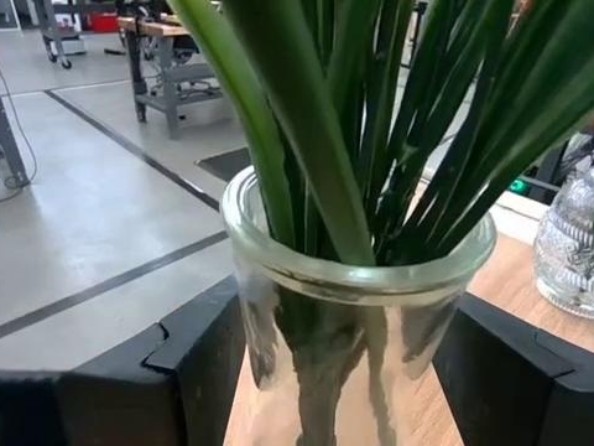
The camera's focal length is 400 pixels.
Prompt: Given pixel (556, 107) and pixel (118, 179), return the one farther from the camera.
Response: Pixel (118, 179)

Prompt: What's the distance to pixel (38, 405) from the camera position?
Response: 3.6 centimeters

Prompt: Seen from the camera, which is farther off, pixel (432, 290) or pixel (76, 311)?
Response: Pixel (76, 311)

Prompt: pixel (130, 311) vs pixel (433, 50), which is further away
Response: Pixel (130, 311)

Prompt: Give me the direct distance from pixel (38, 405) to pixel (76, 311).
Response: 186.1 centimeters

